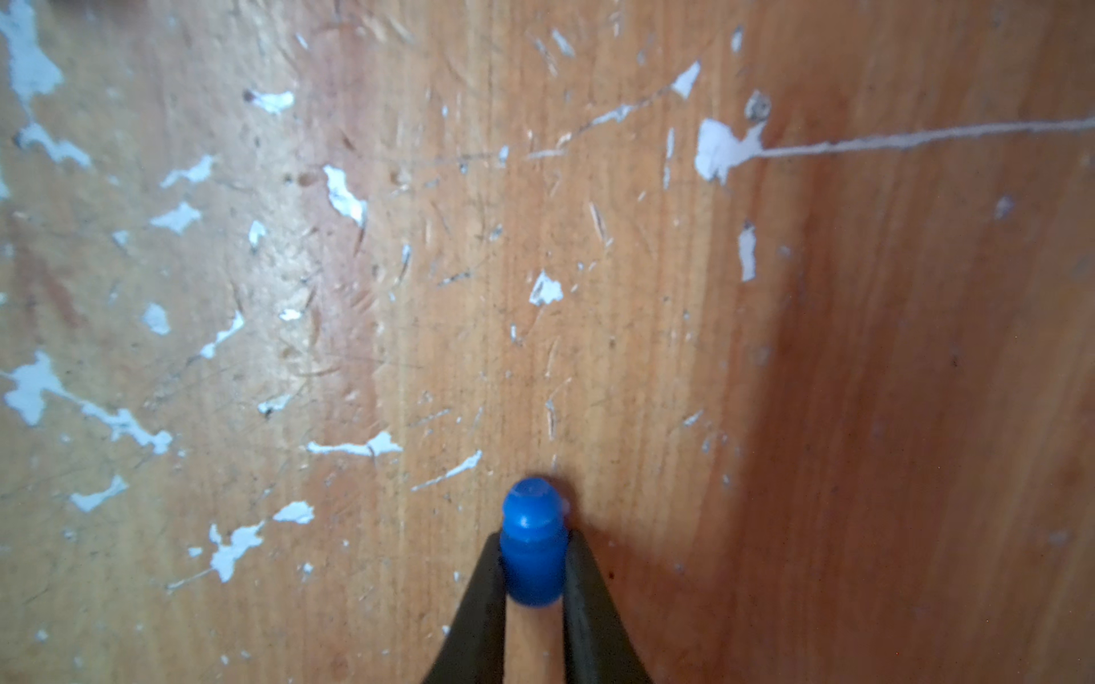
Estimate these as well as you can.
How far does the bright blue stopper lie from the point of view of this shot? Answer in inches. Answer: The estimated depth of the bright blue stopper from the camera is 3.3 inches.
Tell me the distance between the camera and the paint-flecked wooden table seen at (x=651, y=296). Answer in inches. Answer: Seen from the camera, the paint-flecked wooden table lies at a depth of 3.4 inches.
To grasp the bright blue stopper, what opening width is needed? Answer in inches. Answer: The bright blue stopper is approximately 0.6 inches in width.
